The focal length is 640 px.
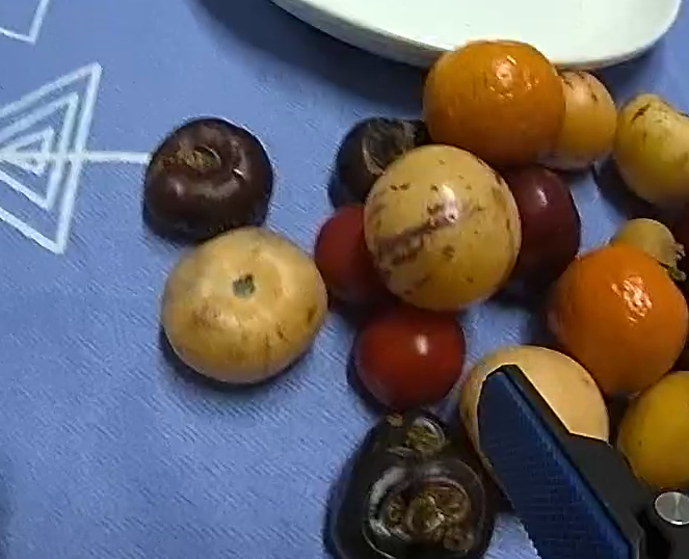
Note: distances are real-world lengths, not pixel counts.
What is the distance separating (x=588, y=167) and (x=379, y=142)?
0.314 ft

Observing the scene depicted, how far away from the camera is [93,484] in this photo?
162 millimetres

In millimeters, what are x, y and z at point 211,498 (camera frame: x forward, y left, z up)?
(166, 34, -61)

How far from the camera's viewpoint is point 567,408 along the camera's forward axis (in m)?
0.156

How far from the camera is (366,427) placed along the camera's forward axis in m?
0.183

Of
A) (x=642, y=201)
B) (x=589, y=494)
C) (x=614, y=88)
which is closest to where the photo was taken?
(x=589, y=494)

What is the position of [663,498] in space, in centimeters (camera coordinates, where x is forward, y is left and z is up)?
(8.0, -4.7, -3.2)

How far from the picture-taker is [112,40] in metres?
0.242

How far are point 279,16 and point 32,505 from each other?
216 millimetres

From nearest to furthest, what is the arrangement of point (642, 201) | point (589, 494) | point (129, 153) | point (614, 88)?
1. point (589, 494)
2. point (129, 153)
3. point (642, 201)
4. point (614, 88)

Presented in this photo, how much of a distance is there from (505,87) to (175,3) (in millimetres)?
160

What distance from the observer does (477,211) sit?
0.510 ft

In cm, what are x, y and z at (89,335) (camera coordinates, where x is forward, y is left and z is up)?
(18.3, 7.6, -1.8)

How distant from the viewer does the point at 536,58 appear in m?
0.186

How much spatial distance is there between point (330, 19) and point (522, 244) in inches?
4.13

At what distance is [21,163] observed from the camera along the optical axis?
0.207 metres

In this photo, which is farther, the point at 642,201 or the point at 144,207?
the point at 642,201

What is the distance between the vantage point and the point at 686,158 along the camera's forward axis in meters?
0.206

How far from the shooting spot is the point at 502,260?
0.529ft

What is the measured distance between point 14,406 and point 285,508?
0.275 feet

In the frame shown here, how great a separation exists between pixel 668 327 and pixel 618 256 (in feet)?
0.085

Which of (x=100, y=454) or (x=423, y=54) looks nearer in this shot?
(x=100, y=454)

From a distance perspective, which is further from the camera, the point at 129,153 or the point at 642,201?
the point at 642,201
